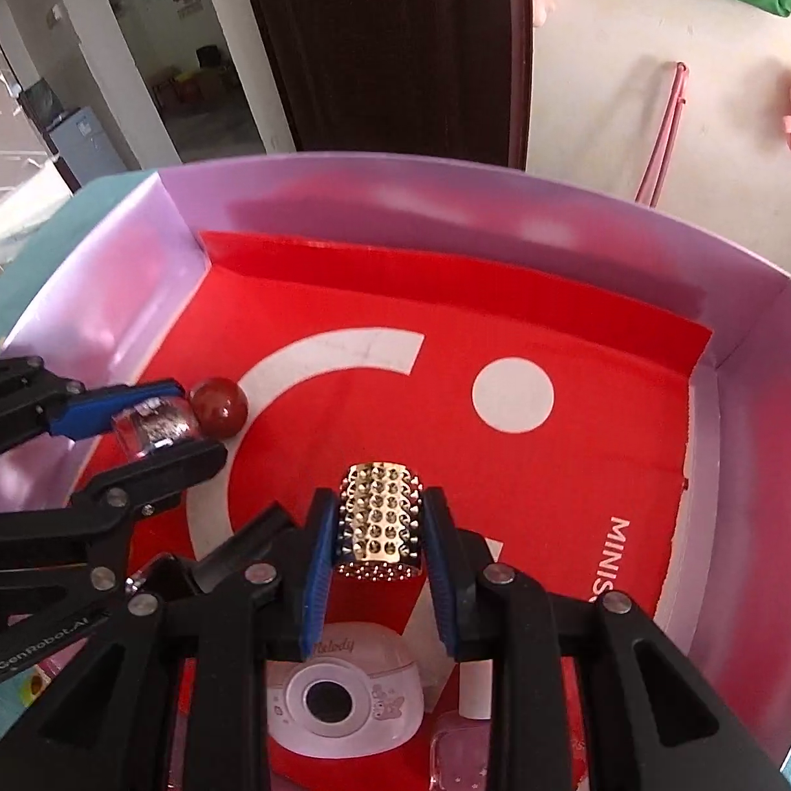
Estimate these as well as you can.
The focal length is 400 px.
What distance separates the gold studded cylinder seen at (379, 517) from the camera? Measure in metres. roughly 0.104 metres
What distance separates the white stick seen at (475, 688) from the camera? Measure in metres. roughly 0.087 metres
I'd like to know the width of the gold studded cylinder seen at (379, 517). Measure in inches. roughly 0.9 inches
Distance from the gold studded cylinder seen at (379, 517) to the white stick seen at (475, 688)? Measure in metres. roughly 0.059 metres
